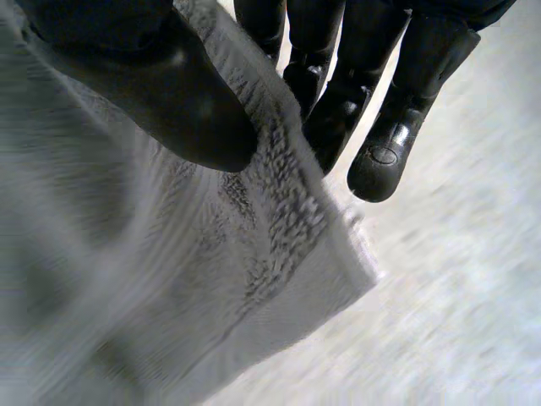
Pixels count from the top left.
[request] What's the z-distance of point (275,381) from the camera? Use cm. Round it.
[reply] 50 cm
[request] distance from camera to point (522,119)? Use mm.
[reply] 798 mm
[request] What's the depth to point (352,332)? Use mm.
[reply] 556 mm
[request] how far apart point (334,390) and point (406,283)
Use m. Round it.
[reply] 0.23 m
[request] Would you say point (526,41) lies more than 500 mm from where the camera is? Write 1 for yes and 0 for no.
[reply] 1
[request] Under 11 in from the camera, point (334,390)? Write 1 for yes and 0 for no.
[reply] 0
